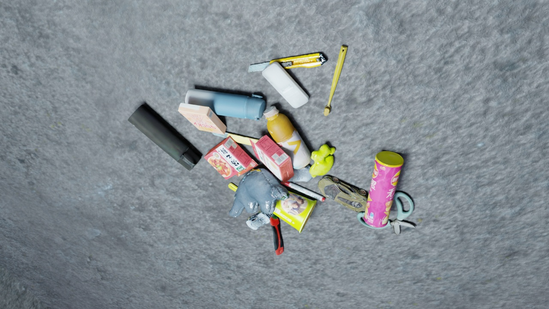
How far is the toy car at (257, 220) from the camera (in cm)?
134.5
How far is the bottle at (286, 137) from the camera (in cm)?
108.0
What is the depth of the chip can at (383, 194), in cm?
107.0
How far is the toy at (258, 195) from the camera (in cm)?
118.5
